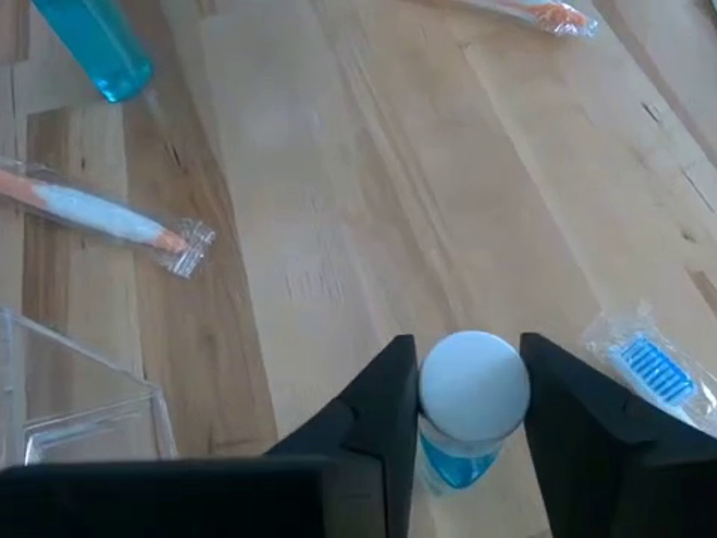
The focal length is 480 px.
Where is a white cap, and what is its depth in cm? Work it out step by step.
Pixel: (472, 380)
Opposite edges: (475, 332), (475, 441)
Span in the image = 441 - 332 = 109 px
Actual span ≈ 2.1 cm
Distance = focal length * actual span / span in the image = 480 * 2.1 / 109 = 9.2 cm
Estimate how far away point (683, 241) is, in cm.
21.3
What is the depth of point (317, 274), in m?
0.202
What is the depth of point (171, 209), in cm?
21.4
